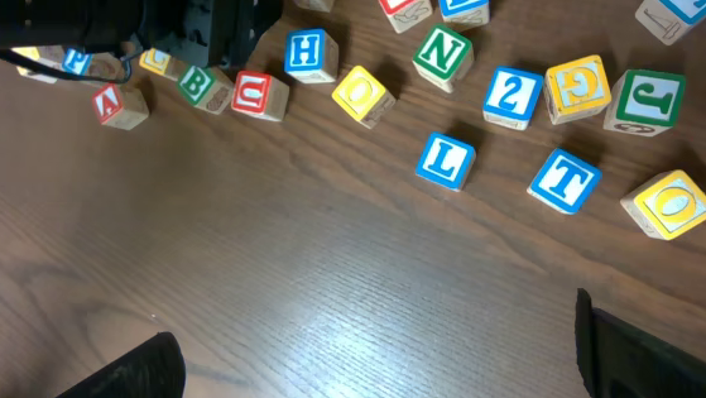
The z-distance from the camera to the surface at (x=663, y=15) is 9.1 inches.
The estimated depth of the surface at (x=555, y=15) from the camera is 10.7 inches.
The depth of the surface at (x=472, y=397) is 11.2 inches.
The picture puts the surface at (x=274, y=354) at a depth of 13.3 inches.
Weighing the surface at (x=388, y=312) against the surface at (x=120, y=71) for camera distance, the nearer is the surface at (x=388, y=312).
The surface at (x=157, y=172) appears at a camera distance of 15.1 inches.
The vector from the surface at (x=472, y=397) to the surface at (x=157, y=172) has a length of 12.9 inches.
